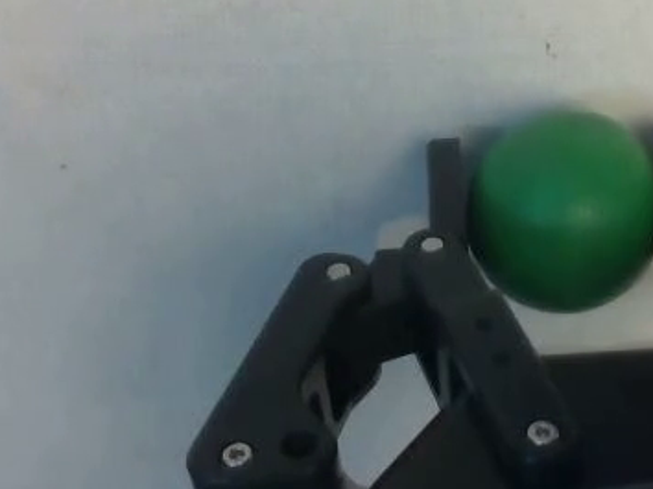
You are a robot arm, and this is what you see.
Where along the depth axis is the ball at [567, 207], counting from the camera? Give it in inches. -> 8.6in
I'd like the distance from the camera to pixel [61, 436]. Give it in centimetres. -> 32.1cm
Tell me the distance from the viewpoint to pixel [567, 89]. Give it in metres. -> 0.251m
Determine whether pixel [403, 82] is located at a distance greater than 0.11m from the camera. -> yes
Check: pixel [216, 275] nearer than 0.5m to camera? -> yes
